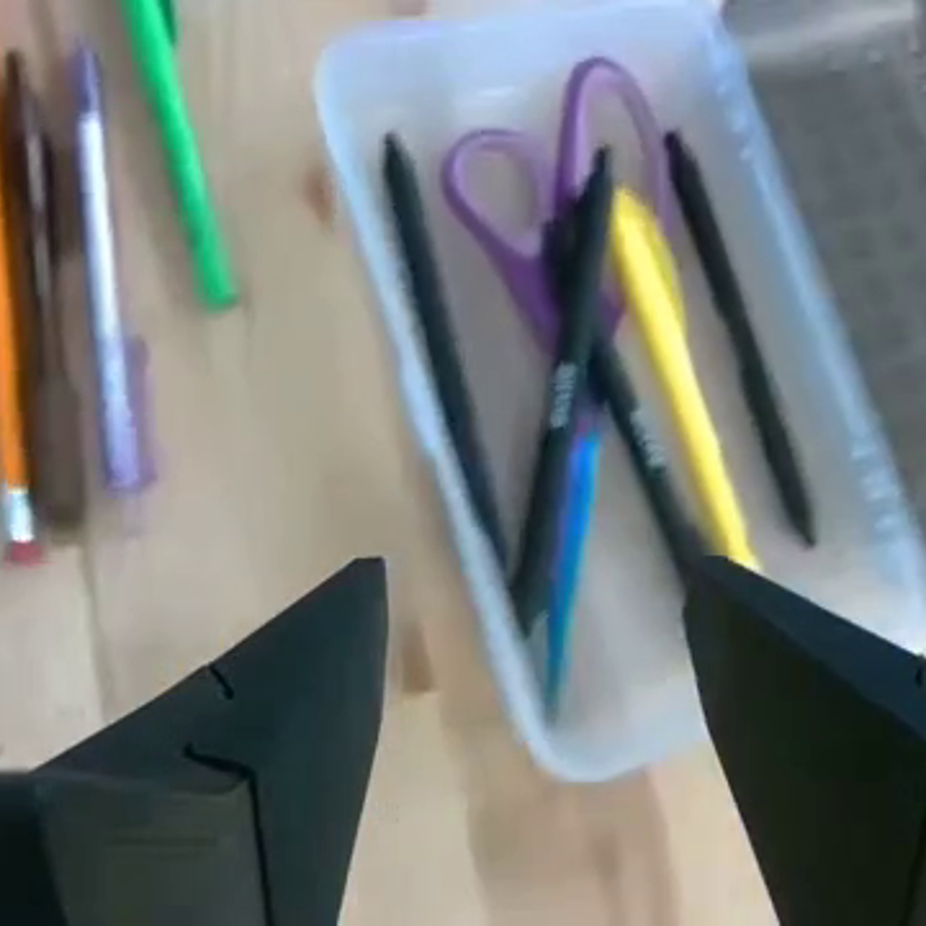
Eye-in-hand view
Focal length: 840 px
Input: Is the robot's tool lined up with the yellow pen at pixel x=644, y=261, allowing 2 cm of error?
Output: no
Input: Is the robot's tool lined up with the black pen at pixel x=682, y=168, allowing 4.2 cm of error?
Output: no
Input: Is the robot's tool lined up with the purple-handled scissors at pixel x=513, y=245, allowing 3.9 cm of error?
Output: yes
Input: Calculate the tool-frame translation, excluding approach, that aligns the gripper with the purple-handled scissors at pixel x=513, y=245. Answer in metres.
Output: Go 0.001 m to the left and 0.028 m up.
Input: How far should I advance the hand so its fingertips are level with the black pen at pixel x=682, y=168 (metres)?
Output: I'd say 0.198 m.
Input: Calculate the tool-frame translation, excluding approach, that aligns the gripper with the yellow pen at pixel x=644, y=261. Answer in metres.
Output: The sideways and vertical offset from the gripper's axis to the yellow pen at pixel x=644, y=261 is 0.040 m to the right and 0.023 m up.
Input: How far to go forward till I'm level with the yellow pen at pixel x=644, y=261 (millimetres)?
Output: Around 168 mm to go.
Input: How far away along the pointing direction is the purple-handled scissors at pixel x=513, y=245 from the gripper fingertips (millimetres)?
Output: Around 170 mm to go.
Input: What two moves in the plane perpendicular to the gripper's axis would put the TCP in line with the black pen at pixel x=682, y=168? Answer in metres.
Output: To center the black pen at pixel x=682, y=168 on the tool axis, the gripper moves 0.056 m to the right and 0.050 m up.
